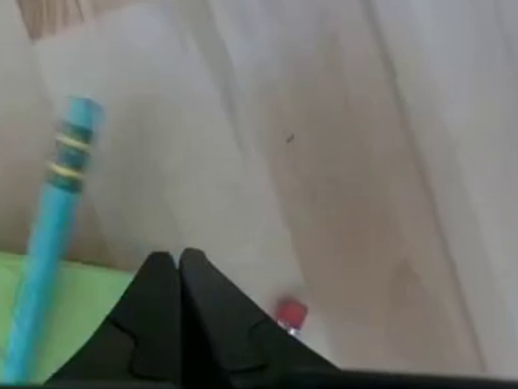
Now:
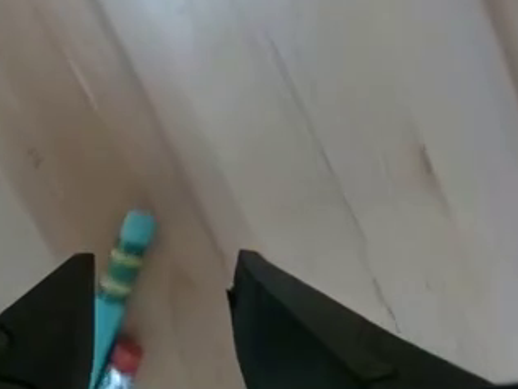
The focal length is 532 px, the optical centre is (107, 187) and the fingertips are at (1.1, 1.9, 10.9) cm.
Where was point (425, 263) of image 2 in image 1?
out of view
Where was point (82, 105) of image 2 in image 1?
[338, 93]
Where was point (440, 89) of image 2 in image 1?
out of view
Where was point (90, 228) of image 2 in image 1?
[326, 206]
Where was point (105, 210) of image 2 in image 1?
[344, 193]
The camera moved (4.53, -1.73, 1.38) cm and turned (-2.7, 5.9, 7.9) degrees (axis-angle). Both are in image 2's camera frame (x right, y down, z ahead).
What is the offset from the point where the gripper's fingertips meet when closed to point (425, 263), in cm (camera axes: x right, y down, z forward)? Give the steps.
In image 1: out of view, so can't triangulate
Depth by eye ≈ 12.9 cm
Right of the camera = (x - centre x) · depth / focal length = (425 - 107) · 12.9 / 532 = 7.7 cm
Down from the camera = (y - centre y) · depth / focal length = (263 - 187) · 12.9 / 532 = 1.8 cm
From the fingertips = (right, down, depth) - fingertips = (7.7, 1.8, 12.9) - (1.1, 1.9, 10.9) = (6.6, -0.1, 2.0) cm
Between the fingers? no
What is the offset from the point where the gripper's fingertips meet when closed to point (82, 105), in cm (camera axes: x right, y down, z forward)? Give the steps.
In image 1: (338, 93)
Lens distortion: small
With the camera's turn undone = (338, 93) rotated by (2.7, -5.9, -7.9) degrees = (262, 44)
Shift in x = 262 - 82 = 180 px
Pixels from centre = 262 - 107 = 155 px
Depth = (focal length · move right - pixels from centre · move ahead) / shift = (532 · 4.53 - 155 · 1.38) / 180 = (2409.96 - 213.9) / 180 = 2196.06 / 180 = 12.2 cm
Right of the camera = (x - centre x) · depth / focal length = (82 - 107) · 12.2 / 532 = -0.6 cm
Down from the camera = (y - centre y) · depth / focal length = (105 - 187) · 12.2 / 532 = -1.9 cm
From the fingertips = (right, down, depth) - fingertips = (-0.6, -1.9, 12.2) - (1.1, 1.9, 10.9) = (-1.7, -3.8, 1.3) cm
Between the fingers? no
